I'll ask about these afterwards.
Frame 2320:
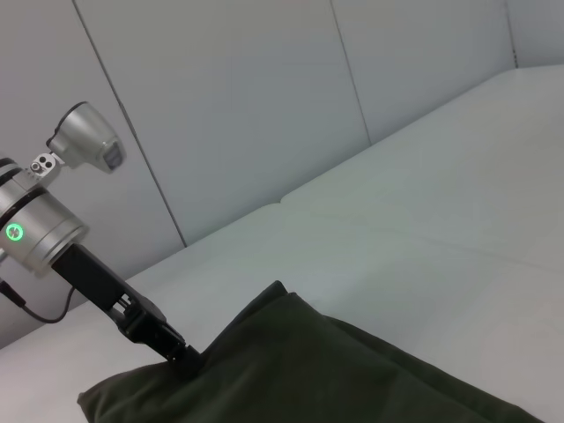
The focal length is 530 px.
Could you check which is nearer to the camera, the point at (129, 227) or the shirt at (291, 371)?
The shirt at (291, 371).
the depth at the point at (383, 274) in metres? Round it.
~0.53 metres.
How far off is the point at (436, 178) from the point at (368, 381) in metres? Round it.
~0.38 metres.
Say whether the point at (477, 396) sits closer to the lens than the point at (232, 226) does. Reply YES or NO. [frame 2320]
YES.
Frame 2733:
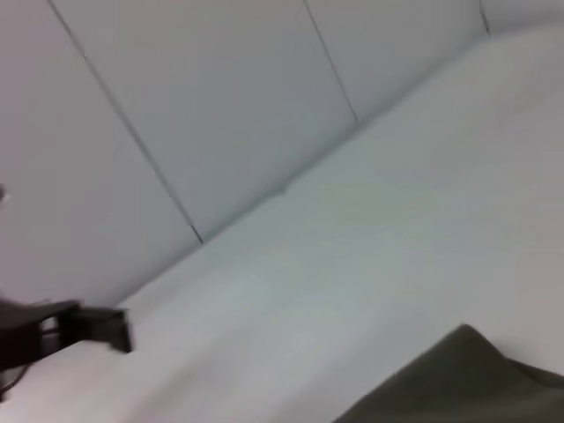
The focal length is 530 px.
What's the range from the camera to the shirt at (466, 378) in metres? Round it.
~0.39 metres.
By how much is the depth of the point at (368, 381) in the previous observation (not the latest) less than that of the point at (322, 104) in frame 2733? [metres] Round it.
0.59 metres.
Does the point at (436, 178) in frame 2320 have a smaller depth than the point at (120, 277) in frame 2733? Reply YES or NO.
YES.
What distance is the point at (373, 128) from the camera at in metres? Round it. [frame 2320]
~0.97 metres.
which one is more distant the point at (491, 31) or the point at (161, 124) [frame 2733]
The point at (491, 31).
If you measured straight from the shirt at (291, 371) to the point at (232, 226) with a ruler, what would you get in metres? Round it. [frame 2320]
~0.40 metres.
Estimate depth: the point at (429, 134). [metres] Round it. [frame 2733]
~0.83 metres.
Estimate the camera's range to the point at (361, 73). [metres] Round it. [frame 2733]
~1.02 metres.
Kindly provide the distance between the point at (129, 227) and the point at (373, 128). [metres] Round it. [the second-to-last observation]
~0.46 metres.
